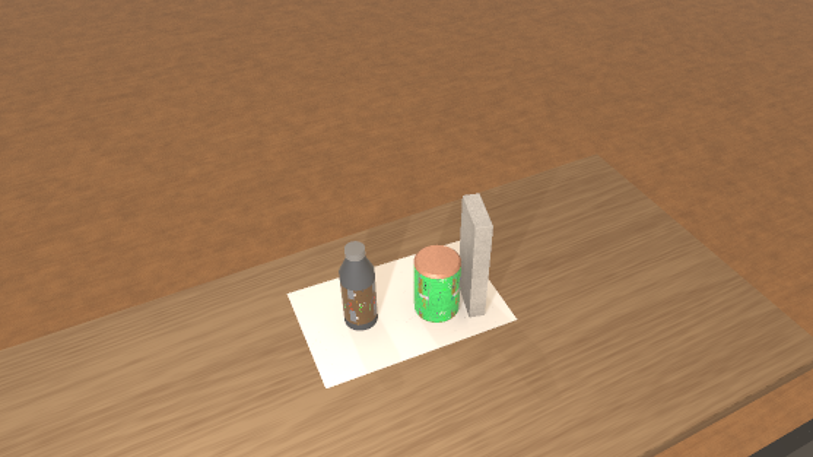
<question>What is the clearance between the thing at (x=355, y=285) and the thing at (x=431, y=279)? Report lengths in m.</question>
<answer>0.061 meters</answer>
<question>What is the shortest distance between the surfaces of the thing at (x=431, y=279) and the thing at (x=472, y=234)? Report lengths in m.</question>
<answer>0.010 meters</answer>
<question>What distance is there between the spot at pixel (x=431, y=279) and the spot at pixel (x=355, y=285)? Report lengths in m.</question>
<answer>0.114 meters</answer>
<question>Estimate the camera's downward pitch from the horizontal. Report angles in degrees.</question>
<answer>42°</answer>
